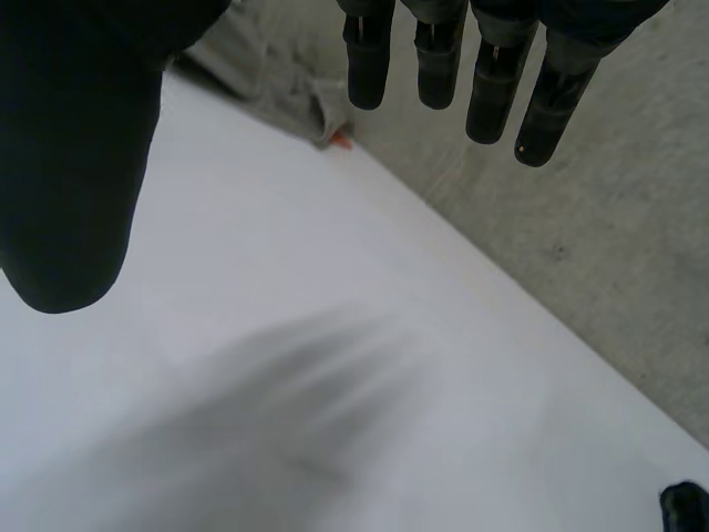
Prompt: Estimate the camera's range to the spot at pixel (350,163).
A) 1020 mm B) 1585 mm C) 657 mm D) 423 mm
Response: C) 657 mm

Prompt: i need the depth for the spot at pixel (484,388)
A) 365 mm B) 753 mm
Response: A) 365 mm

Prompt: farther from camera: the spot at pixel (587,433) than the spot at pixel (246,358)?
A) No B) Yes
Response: B) Yes

